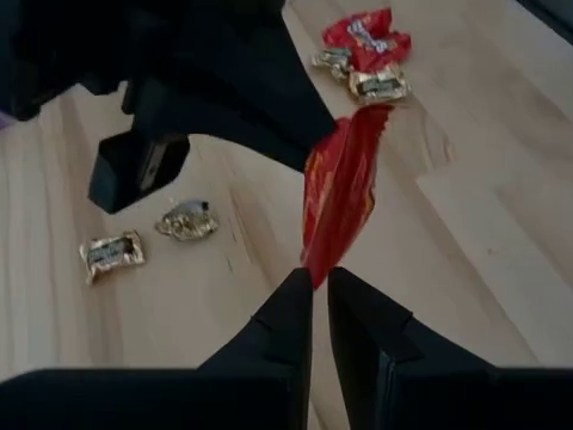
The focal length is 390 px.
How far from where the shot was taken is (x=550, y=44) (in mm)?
356

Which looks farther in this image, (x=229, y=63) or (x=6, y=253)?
(x=6, y=253)

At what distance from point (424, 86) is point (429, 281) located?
185 mm

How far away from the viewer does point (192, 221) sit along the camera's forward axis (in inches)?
11.98

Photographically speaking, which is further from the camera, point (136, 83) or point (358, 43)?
point (358, 43)

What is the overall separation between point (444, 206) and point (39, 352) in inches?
12.78

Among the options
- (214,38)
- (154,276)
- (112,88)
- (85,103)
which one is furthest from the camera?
(85,103)

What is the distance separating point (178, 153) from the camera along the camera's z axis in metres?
0.22

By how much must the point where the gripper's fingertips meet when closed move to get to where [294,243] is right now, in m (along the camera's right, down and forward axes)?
(-0.002, 0.002, 0.188)

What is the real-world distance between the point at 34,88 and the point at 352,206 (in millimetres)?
107

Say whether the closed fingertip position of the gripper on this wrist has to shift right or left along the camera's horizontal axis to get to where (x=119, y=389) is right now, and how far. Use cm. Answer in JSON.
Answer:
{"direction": "left", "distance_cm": 2.3}

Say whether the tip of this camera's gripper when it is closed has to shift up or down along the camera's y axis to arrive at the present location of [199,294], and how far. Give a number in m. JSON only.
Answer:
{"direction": "down", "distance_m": 0.040}

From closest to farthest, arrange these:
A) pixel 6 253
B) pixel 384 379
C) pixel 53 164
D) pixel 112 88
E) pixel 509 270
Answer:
pixel 384 379
pixel 112 88
pixel 509 270
pixel 6 253
pixel 53 164

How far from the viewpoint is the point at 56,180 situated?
1.186ft

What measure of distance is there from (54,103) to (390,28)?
368 millimetres

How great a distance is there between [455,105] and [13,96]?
1.070 ft

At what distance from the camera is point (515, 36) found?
0.37m

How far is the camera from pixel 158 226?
30.2 centimetres

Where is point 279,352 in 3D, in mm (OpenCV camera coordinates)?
(-1, 22, 61)

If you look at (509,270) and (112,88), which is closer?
(112,88)

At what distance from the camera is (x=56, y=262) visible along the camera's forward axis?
319 millimetres

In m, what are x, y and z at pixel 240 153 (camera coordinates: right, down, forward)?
(-0.041, -0.055, 0.346)

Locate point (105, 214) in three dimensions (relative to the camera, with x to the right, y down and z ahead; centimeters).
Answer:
(-15.9, 0.0, 33.5)

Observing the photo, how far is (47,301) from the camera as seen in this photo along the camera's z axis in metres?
0.30

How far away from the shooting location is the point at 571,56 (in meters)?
0.35

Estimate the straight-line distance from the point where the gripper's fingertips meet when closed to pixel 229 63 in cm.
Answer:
8.5

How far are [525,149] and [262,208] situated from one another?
215 millimetres
